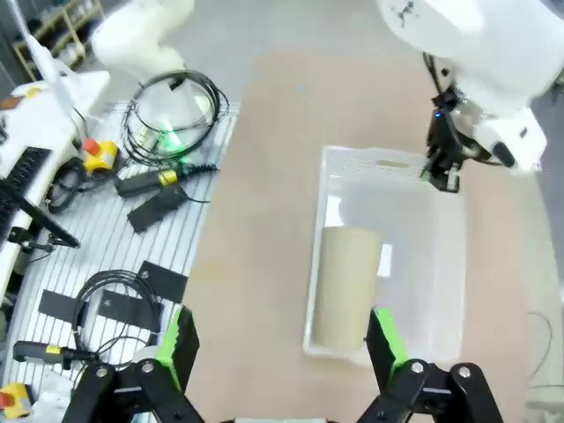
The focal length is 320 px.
Query: The cup remains still. In the picture, must the basket at <370, 159> travel down or up to get to it?
[1] up
[2] down
Result: 2
Query: Is the cup less than 16 cm wide?
[1] No
[2] Yes
Result: 2
Query: which way would the basket at <370, 159> have to go, left or right, to be in the middle of the frame horizontally?
[1] left
[2] right
Result: 1
